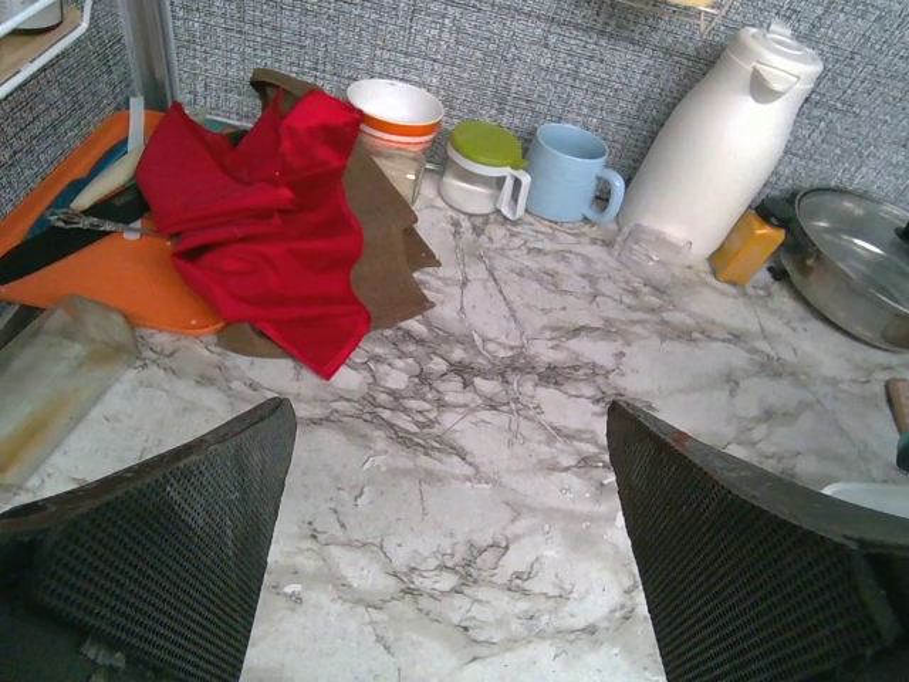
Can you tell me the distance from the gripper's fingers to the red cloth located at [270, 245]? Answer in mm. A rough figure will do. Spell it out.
Three hundred seventy-four millimetres
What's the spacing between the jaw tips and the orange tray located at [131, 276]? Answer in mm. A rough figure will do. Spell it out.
Four hundred forty-four millimetres
